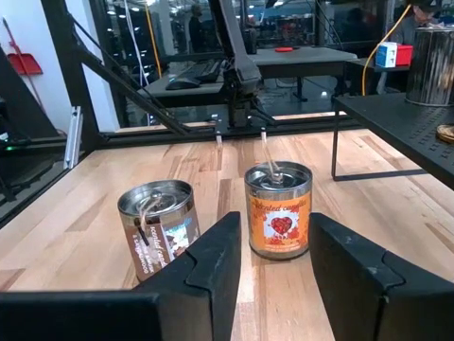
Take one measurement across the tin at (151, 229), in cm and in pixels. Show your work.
True size ≈ 7.0 cm
Opposite edges: (126, 237), (196, 217)
Apparent size = √((196 - 126)² + (237 - 217)²) = 73 px
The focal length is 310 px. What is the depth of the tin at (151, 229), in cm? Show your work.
Distance = focal length × true size / apparent size = 310 × 7.0 / 73 = 29.7 cm
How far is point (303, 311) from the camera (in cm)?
28.7
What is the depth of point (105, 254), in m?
0.386
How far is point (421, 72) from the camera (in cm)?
37.7
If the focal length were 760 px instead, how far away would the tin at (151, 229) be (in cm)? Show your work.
Distance = focal length × true size / apparent size = 760 × 7.0 / 73 = 72.9 cm
